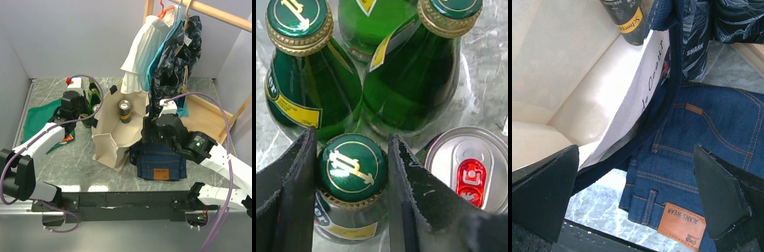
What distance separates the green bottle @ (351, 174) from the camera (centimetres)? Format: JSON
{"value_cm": 13.3}

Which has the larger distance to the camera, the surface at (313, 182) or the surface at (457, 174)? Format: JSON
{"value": "surface at (457, 174)"}

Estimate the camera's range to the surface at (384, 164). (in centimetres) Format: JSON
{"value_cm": 13.7}

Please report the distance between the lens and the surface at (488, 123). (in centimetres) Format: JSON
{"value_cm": 34.4}

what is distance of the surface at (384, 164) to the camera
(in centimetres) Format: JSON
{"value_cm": 13.7}

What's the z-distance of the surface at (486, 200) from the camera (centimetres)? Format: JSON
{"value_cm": 19.3}

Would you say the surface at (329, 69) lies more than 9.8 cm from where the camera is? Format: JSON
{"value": true}

